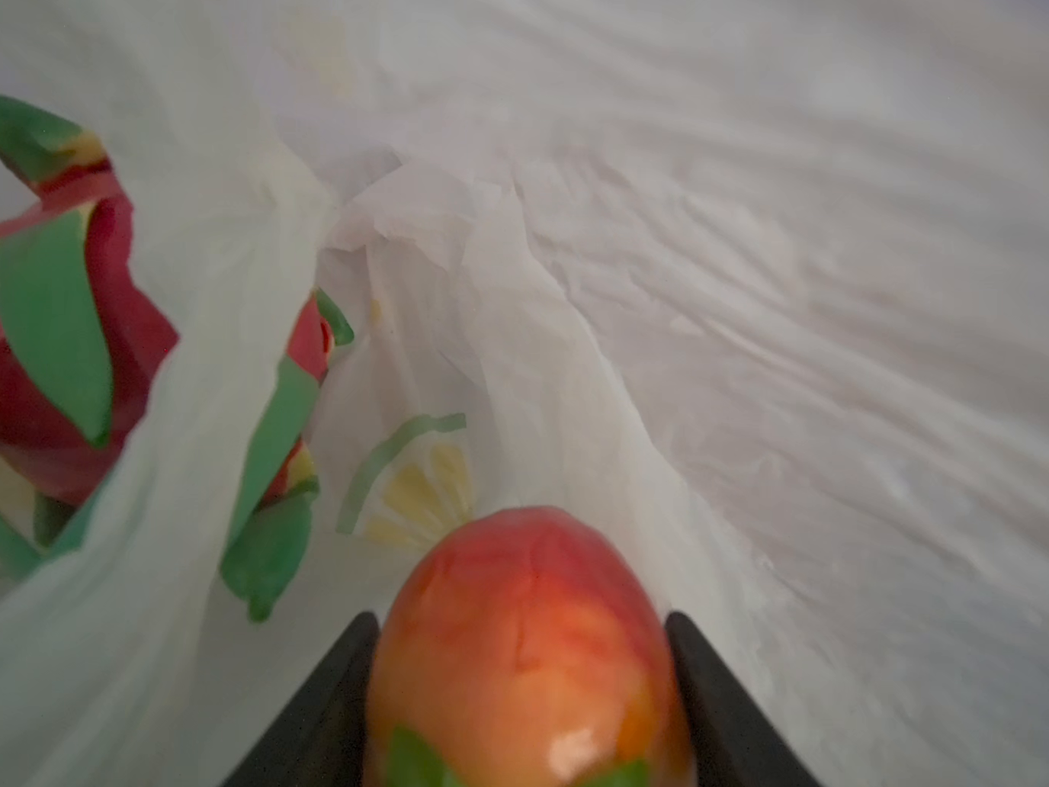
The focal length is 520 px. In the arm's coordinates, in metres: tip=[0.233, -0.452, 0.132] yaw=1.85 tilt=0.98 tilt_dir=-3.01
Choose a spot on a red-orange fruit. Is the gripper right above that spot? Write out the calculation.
Red-orange fruit: at (521, 653)
Spot straight below the gripper: (522, 648)
Gap right in the image ≈ -0.006 m
Gap up in the image ≈ 0.000 m
Image right, in the arm's axes = (cos(yaw), sin(yaw)) = (cos(1.85), sin(1.85)) = (-0.276, 0.961)
Image up, in the arm's axes = (-sin(yaw), cos(yaw)) = (-0.961, -0.276)
Move = gap right × image right + gap up × image up = -0.006 × (-0.276, 0.961) + 0.000 × (-0.961, -0.276) = (0.002, -0.006) m
Target = tip + move = (0.233, -0.452) + (0.002, -0.006) = (0.235, -0.458) m
Length of the move = √(0.002² + (-0.006)²) = 0.006 m
Lined up (within 0.02 m)? 0.006 < 0.02, so yes
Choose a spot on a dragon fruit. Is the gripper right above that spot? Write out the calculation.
Dragon fruit: at (45, 343)
Spot straight below the gripper: (522, 648)
Gap right in the image ≈ -0.097 m
Gap up in the image ≈ 0.052 m
Image right, in the arm's axes = (cos(yaw), sin(yaw)) = (cos(1.85), sin(1.85)) = (-0.276, 0.961)
Image up, in the arm's axes = (-sin(yaw), cos(yaw)) = (-0.961, -0.276)
Move = gap right × image right + gap up × image up = -0.097 × (-0.276, 0.961) + 0.052 × (-0.961, -0.276) = (-0.023, -0.108) m
Target = tip + move = (0.233, -0.452) + (-0.023, -0.108) = (0.210, -0.560) m
Length of the move = √((-0.023)² + (-0.108)²) = 0.110 m
Lined up (within 0.02 m)? 0.110 ≥ 0.02, so no
